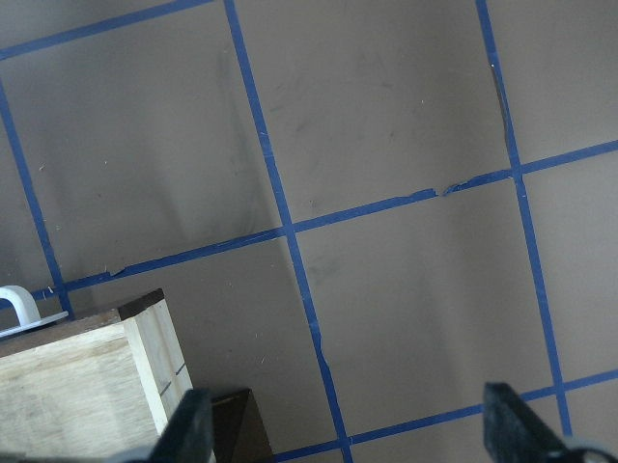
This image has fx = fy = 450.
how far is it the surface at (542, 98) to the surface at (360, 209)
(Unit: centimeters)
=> 21.0 centimeters
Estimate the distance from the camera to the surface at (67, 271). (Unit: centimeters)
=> 46.1 centimeters
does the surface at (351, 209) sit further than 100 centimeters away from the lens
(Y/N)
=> N
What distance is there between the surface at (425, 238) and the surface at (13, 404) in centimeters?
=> 39.0 centimeters
